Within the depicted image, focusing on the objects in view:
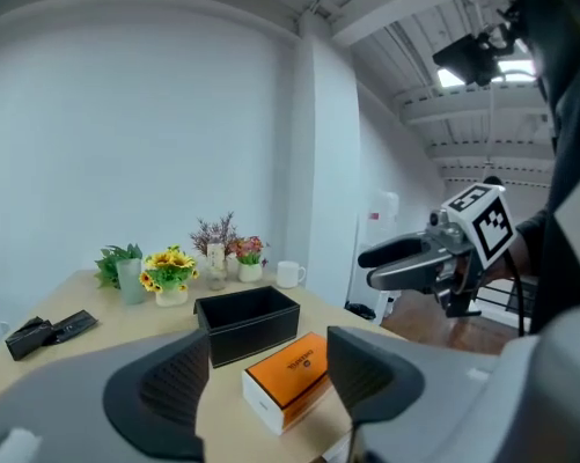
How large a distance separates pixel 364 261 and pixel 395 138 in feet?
9.571

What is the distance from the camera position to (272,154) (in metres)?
1.183

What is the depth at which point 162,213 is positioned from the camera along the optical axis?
32.09 inches

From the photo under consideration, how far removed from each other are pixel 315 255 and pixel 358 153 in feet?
2.991

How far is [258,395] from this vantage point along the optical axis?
17.7cm

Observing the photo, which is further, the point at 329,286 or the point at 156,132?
the point at 329,286

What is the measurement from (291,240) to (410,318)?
1.796 metres

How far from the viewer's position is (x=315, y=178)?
3.614 ft

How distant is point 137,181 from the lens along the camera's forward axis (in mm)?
714

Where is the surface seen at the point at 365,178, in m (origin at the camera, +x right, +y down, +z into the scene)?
(0.858, -0.602, 1.917)

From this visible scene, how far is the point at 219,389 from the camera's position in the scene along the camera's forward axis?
212 millimetres

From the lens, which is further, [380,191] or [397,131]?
[397,131]

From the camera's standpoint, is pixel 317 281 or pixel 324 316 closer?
pixel 324 316

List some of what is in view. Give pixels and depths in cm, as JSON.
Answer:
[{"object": "box", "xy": [292, 379], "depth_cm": 19.2}]

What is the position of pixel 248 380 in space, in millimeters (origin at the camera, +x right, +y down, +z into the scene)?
(-54, 212, 193)

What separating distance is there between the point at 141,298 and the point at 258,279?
1.508ft

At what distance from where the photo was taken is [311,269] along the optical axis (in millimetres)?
1161

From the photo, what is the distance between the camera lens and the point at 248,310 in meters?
0.421
